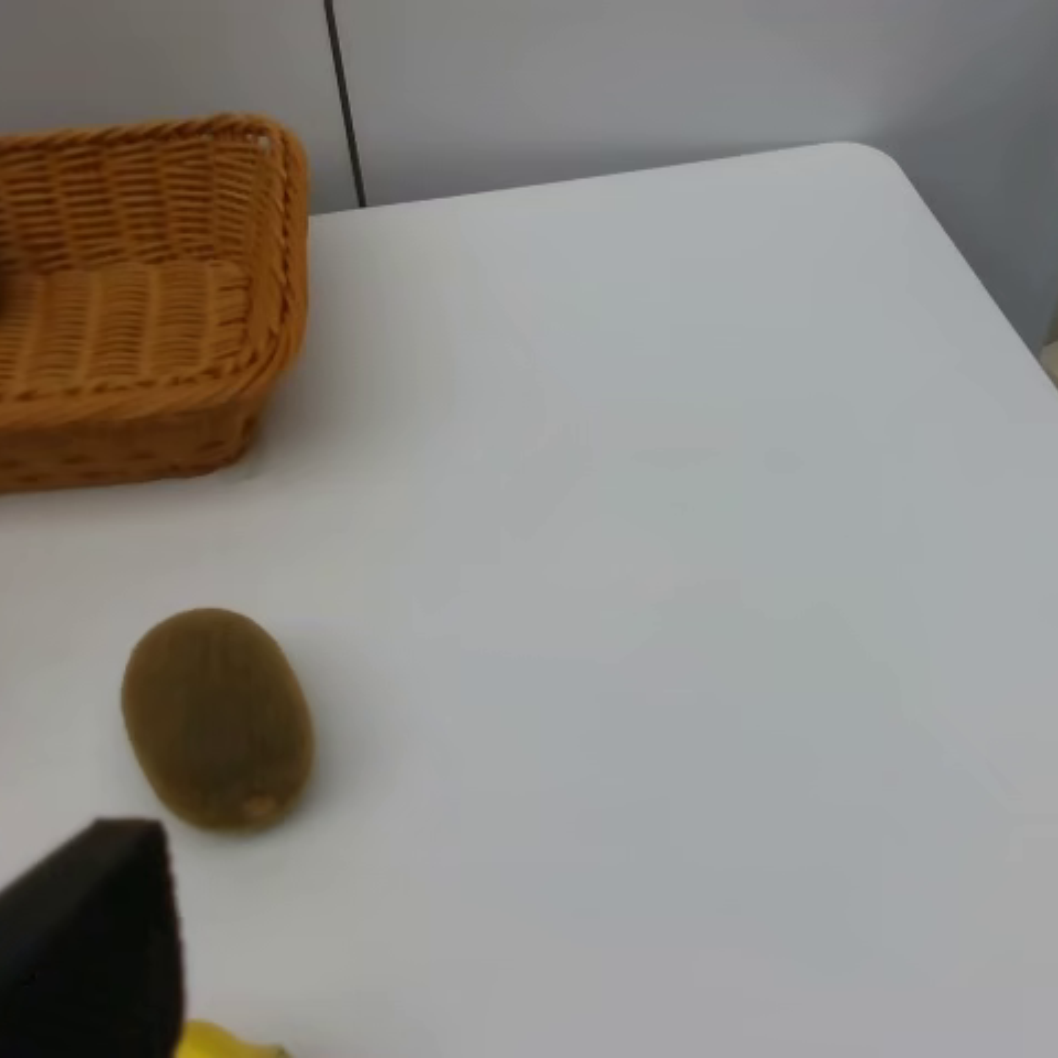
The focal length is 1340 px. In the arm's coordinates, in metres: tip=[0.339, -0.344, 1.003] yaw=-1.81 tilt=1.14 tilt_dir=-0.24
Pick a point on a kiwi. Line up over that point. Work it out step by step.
Kiwi: at (219, 715)
Spot straight below the gripper: below the picture
Error right in the picture ≈ -0.105 m
Error up in the picture ≈ 0.171 m
Picture right, in the arm's axes = (cos(yaw), sin(yaw)) = (cos(-1.81), sin(-1.81)) = (-0.237, -0.972)
Picture up, in the arm's axes = (-sin(yaw), cos(yaw)) = (0.972, -0.237)
Move = error right · picture right + error up · picture up = -0.105 · (-0.237, -0.972) + 0.171 · (0.972, -0.237) = (0.191, 0.062) m
Goal = tip + move = (0.339, -0.344) + (0.191, 0.062) = (0.530, -0.282) m
Distance to move = √(0.191² + 0.062²) = 0.201 m
Lined up before the move (within 0.02 m)? 0.201 ≥ 0.02, so no
